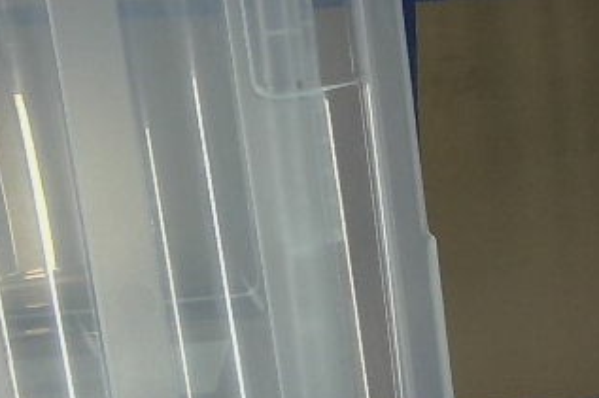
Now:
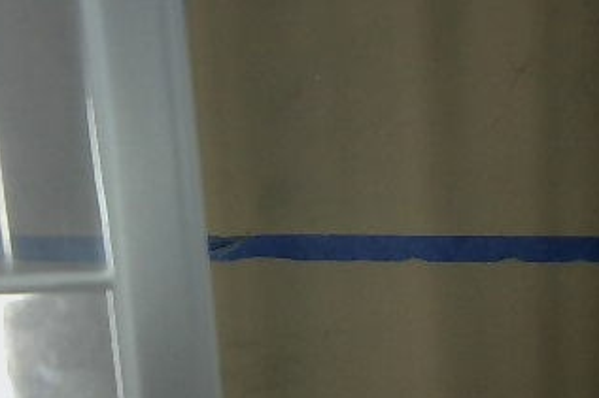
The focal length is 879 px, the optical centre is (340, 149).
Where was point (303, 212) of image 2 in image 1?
out of view
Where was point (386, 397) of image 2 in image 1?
[550, 91]
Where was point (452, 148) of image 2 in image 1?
out of view
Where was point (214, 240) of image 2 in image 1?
out of view
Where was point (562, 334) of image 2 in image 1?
out of view
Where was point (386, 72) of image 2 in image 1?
out of view
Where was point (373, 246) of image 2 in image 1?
out of view
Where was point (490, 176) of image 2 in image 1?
out of view
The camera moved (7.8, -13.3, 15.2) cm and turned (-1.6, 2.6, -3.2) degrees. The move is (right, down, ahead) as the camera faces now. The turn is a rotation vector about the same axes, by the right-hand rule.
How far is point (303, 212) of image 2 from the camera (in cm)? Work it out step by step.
Match in image 1: out of view, so can't triangulate
Depth by eye: about 32.1 cm
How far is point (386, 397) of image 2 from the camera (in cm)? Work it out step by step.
Match in image 1: (550, 91)
Lens distortion: small
With the camera's turn undone = (550, 91) rotated by (1.6, -2.6, 3.2) degrees = (512, 78)
Disparity in y = 78 - 397 = -319 px
Pixels from centre = 78 - 149 = -71 px
Depth = (focal length * move down - pixels from centre * move ahead) / disparity = (879 * (-13.3) - (-71) * 15.2) / (-319) = (-11690.7 - (-1079.2)) / (-319) = -10611.5 / (-319) = 33.3 cm
